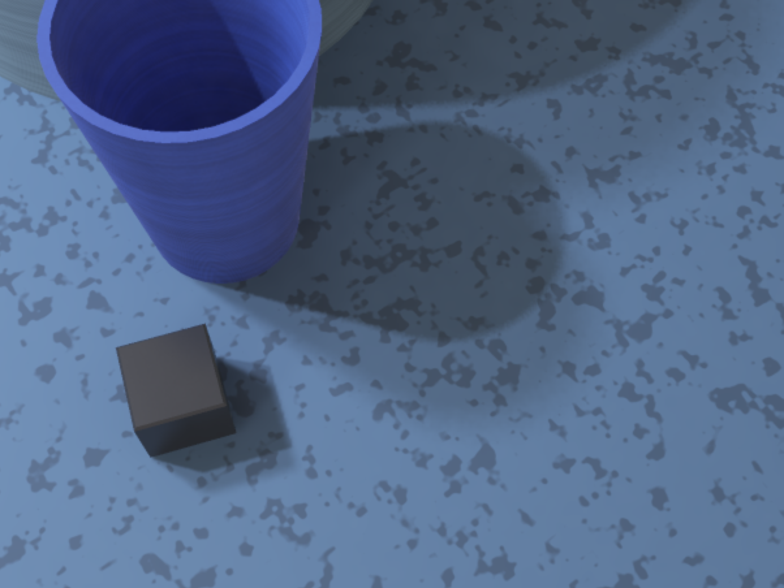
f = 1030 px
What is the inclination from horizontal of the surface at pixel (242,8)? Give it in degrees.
83°
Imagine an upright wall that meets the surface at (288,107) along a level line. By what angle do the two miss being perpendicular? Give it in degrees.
84°
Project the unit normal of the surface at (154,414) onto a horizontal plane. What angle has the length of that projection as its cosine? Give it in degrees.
89°
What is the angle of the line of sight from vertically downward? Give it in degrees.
26°
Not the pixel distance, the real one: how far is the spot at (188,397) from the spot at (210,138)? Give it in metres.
0.08 m
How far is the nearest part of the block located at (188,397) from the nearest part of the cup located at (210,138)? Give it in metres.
0.02 m
